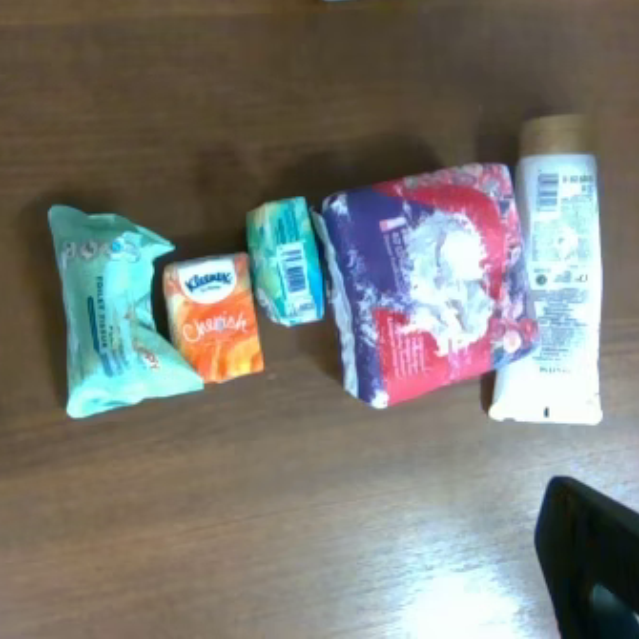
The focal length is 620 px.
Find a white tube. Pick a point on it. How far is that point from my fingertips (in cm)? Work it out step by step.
Where the fingertips would meet: at (230, 515), depth ≈ 9.5 cm
White tube: at (546, 391), depth ≈ 43.4 cm
Ahead = object depth - fingertip depth = 43.4 - 9.5 = 33.9 cm
Right of the fingertips ≈ 21.9 cm
Down from the fingertips ≈ 3.3 cm
Total distance = √(ahead² + right² + down²) = √(33.9² + 21.9² + 3.3²) = 40.5 cm
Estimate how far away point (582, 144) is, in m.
0.41
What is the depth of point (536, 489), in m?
0.46
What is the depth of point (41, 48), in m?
0.38
